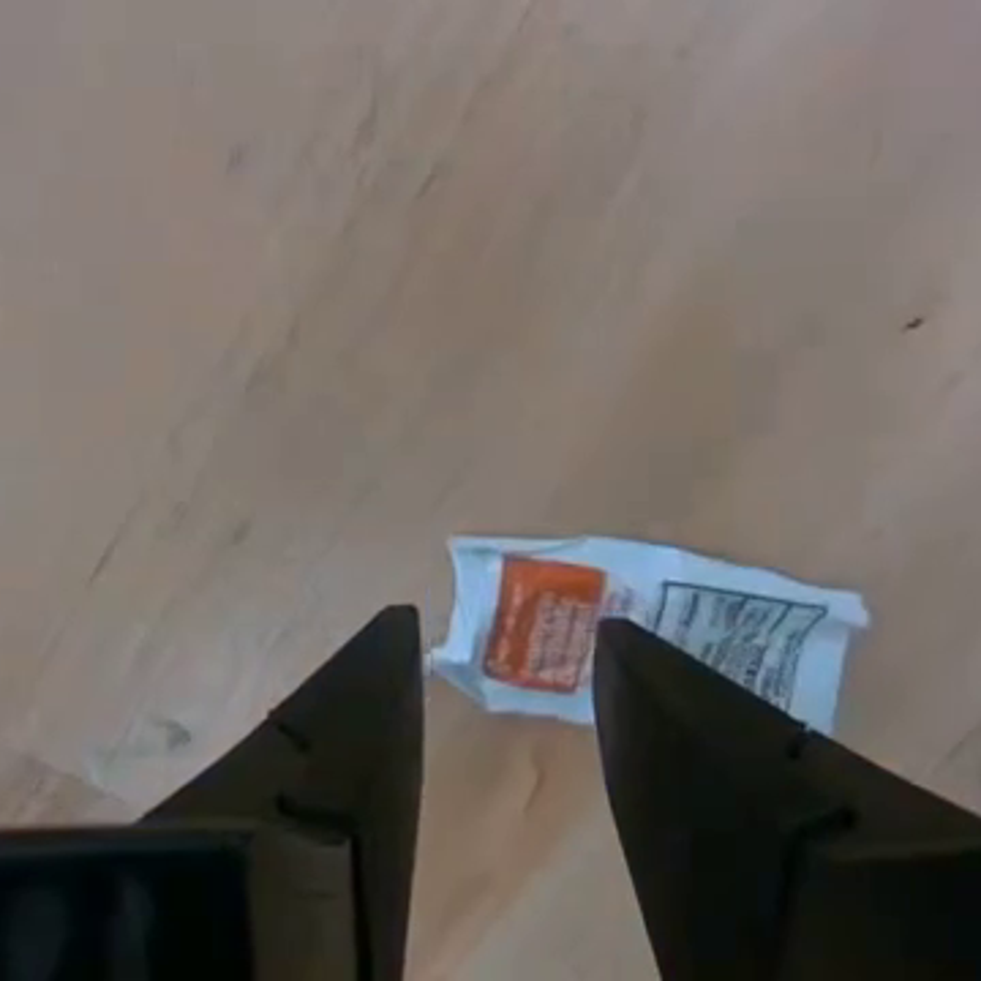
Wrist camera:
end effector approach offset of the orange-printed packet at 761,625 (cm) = 2.1
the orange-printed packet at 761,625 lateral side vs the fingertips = right
